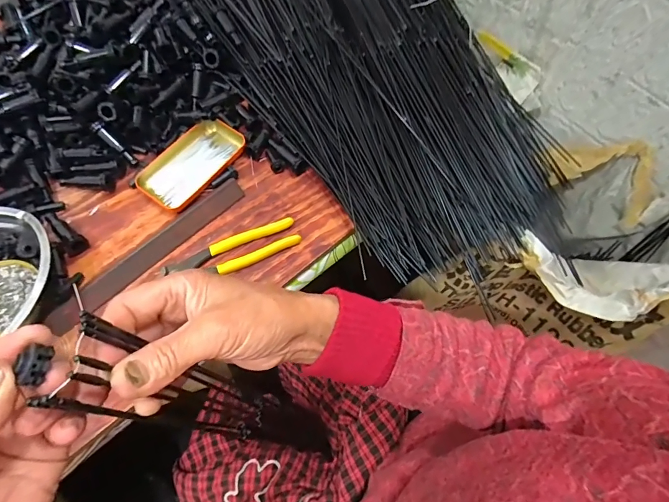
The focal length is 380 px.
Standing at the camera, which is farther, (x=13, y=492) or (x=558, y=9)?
(x=558, y=9)

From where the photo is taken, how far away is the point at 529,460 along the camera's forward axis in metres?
0.224

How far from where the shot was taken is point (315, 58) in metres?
0.548

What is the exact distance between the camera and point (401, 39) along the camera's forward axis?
56.9 centimetres

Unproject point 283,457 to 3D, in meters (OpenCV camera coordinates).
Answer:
(-0.070, 0.281, 0.523)

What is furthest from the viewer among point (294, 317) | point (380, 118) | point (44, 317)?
point (380, 118)

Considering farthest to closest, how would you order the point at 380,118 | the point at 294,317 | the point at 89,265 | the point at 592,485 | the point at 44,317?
the point at 380,118 > the point at 89,265 > the point at 44,317 > the point at 294,317 > the point at 592,485

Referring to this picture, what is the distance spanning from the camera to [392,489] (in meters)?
0.391

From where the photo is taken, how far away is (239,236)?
484 millimetres

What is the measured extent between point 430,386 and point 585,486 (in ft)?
0.424

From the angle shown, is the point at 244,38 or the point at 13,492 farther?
the point at 244,38

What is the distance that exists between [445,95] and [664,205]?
1.292 feet

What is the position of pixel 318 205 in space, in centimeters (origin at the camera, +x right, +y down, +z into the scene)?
(-2.1, -6.1, 51.6)

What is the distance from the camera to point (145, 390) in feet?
0.677

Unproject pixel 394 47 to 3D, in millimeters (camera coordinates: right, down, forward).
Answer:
(88, -297, 562)

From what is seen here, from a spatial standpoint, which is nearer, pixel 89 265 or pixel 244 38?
pixel 89 265

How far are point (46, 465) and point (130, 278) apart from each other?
271 millimetres

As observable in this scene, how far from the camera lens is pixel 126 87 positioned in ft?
1.723

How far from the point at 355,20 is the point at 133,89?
1.092ft

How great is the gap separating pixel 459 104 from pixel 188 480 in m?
0.660

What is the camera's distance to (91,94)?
51.5 cm

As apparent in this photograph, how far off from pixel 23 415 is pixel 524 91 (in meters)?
0.726

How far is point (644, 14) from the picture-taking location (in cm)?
49.1
